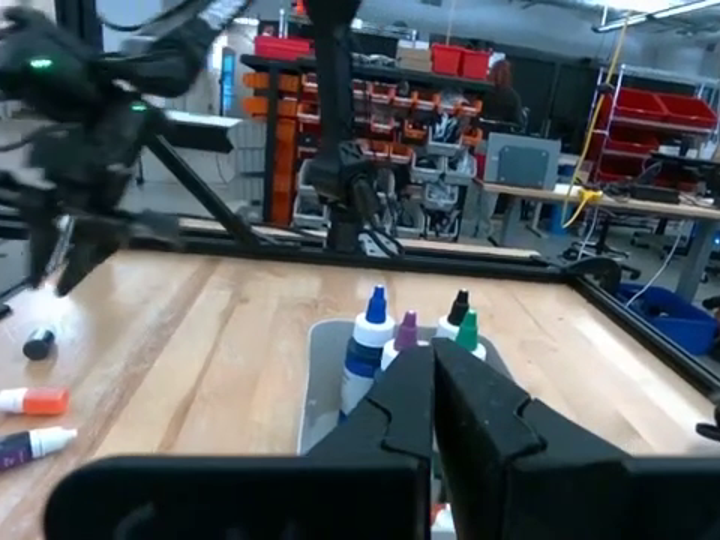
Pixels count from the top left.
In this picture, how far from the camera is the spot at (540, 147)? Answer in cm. The z-distance from the camera to the spot at (540, 147) is 219.1 cm.
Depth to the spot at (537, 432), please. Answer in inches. The camera sees the spot at (537, 432) at a depth of 2.4 in.
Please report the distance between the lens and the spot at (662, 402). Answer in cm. Relative to the camera, the spot at (662, 402) sits at a depth of 45.5 cm.
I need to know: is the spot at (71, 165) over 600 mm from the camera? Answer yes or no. No
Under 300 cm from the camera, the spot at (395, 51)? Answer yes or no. Yes
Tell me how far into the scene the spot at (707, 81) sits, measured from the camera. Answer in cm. In camera coordinates, the spot at (707, 81) has a depth of 425.9 cm.
